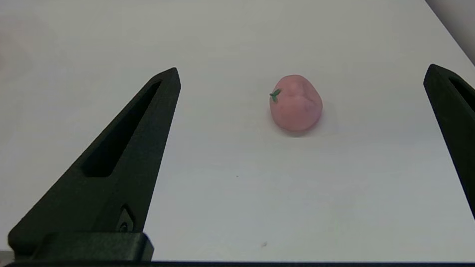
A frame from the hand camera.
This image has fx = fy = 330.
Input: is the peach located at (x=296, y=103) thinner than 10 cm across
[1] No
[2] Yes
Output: [2] Yes
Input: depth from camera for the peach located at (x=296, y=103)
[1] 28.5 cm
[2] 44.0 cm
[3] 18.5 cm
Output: [2] 44.0 cm
